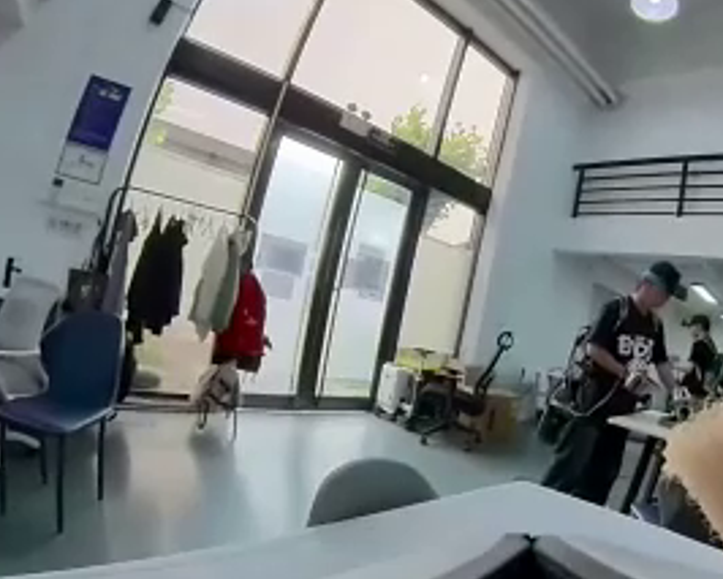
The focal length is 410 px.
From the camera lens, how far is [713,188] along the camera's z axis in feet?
11.48

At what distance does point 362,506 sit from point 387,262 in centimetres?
371.0

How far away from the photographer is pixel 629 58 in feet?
15.49

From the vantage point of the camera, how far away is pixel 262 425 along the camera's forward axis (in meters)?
3.36

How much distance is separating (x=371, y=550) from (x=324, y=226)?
11.793ft

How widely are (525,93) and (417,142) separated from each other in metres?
1.75

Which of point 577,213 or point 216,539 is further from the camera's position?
point 577,213

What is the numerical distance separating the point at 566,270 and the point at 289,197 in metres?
3.71

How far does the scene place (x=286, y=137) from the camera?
12.347 ft

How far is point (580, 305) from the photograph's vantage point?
5.34m

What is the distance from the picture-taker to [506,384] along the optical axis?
4.60 meters

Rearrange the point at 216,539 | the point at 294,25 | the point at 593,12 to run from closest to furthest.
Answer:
the point at 216,539, the point at 294,25, the point at 593,12

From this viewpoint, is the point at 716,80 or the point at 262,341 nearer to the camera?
the point at 262,341

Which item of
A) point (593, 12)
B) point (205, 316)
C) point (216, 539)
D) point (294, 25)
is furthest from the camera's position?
point (593, 12)

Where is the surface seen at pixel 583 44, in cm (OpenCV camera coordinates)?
(273.0, -350.6, 469.1)

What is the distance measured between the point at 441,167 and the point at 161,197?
9.244ft

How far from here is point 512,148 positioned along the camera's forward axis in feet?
15.52

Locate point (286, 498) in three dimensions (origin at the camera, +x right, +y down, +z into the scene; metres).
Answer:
(-0.471, 1.130, 2.219)

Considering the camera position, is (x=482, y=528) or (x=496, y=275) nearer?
(x=482, y=528)

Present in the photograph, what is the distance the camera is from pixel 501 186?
15.551 feet

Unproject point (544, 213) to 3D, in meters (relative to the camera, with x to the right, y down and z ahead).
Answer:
(2.298, -1.046, 4.936)

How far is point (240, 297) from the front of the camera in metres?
3.09

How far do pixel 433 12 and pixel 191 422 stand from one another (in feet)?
15.73
